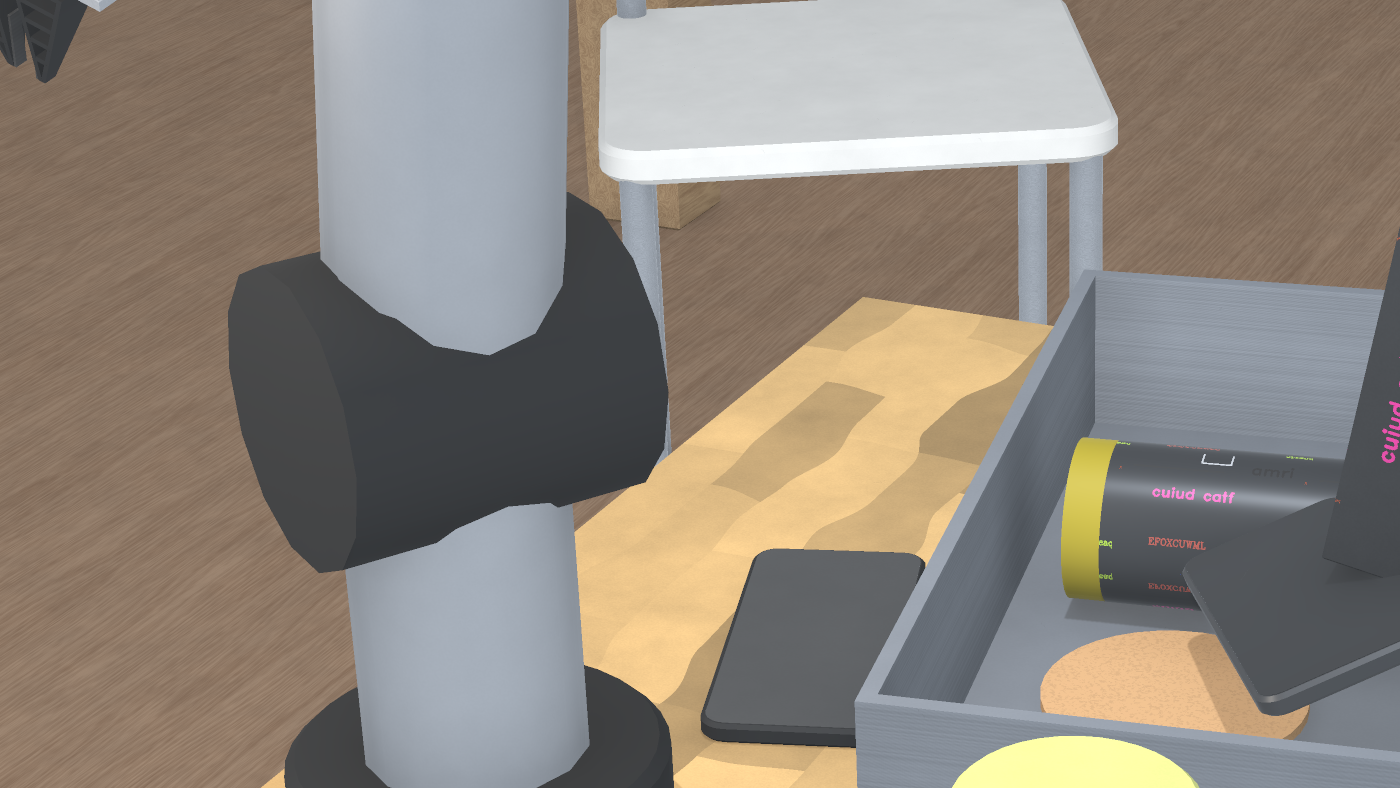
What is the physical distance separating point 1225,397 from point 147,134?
2.940 metres

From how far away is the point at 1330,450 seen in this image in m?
1.377

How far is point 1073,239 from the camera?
264.5cm

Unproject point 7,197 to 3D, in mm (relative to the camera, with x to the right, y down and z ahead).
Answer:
(-877, -249, 3942)

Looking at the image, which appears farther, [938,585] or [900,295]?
[900,295]

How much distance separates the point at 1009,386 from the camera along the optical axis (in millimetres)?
1465

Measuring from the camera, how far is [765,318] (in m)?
3.455

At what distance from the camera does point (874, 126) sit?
8.617 feet

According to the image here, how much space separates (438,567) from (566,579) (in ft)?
0.170

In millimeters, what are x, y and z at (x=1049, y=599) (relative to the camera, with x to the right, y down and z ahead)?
(142, 83, 1261)

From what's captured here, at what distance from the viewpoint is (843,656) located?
1215 millimetres

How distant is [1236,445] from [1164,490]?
0.181 m

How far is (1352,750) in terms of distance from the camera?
3.290ft

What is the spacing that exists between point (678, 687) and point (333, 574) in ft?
5.734

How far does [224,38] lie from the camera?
14.859ft

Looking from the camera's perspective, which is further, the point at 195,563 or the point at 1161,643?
the point at 195,563

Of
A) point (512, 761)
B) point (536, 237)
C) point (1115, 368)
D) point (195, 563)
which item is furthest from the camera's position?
point (195, 563)
